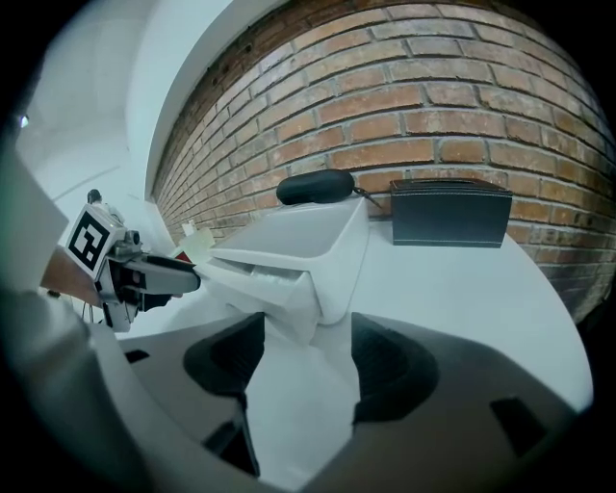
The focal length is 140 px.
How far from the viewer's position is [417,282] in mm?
151

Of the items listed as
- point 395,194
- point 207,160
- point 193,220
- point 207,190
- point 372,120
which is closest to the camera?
point 395,194

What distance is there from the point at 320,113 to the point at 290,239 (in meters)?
0.33

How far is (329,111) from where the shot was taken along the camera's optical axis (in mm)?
261

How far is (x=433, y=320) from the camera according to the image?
0.347ft

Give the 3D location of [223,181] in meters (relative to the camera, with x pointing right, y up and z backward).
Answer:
(-0.357, 0.268, -0.544)

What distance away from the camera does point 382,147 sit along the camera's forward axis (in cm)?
25.5

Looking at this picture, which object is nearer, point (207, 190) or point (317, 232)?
point (317, 232)

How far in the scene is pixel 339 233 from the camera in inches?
5.38

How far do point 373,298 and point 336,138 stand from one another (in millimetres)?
335

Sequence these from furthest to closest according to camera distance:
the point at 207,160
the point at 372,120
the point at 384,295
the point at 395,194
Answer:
the point at 207,160 → the point at 372,120 → the point at 395,194 → the point at 384,295

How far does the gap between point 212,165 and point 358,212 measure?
2.201 ft

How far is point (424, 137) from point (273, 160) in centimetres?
38.5

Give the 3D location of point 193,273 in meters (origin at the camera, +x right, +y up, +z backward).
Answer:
(-0.157, -0.041, -0.170)

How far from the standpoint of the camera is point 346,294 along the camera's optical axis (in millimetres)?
144

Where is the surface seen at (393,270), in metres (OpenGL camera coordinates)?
(0.118, -0.036, -0.183)

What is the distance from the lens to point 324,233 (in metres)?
0.14

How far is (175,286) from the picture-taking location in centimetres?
14.3

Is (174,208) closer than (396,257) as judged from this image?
No

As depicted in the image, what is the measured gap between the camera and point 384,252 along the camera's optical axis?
22.3cm

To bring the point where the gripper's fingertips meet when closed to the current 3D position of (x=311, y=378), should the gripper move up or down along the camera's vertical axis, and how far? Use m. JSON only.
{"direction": "down", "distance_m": 0.059}

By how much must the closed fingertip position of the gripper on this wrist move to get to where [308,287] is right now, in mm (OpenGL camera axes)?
(8, 19, -6)

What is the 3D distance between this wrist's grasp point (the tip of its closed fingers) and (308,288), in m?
0.02

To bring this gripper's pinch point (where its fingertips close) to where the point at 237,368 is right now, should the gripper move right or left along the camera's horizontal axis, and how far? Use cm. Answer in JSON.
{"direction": "left", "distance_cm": 2.9}

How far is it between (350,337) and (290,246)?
4.05 inches

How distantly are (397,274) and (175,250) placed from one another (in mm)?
2192

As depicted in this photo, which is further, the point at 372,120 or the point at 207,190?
the point at 207,190
